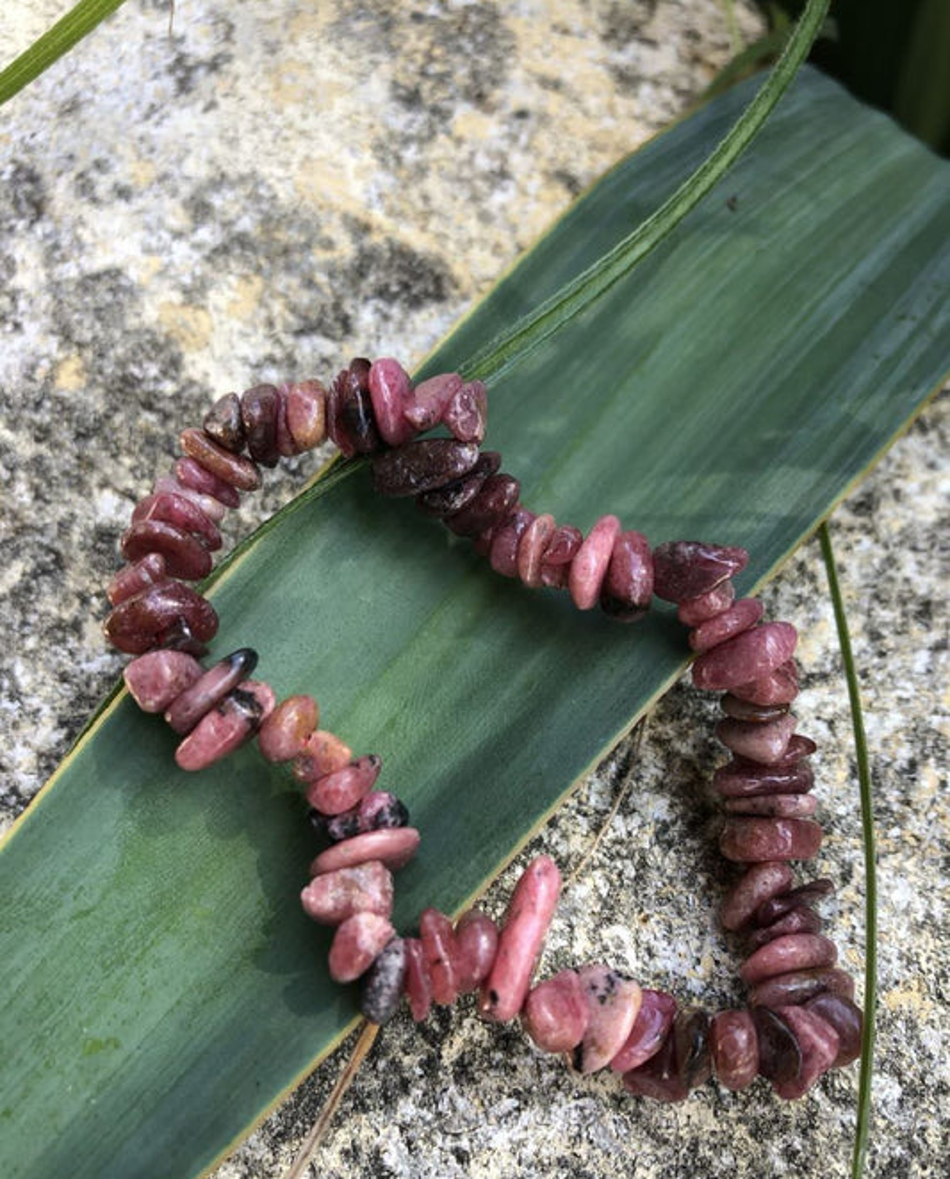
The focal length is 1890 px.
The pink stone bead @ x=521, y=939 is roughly 0.3 cm across.
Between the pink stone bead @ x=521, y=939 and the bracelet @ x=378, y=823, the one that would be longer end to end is the bracelet.
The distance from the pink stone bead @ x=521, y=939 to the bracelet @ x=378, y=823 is 1.5 cm.
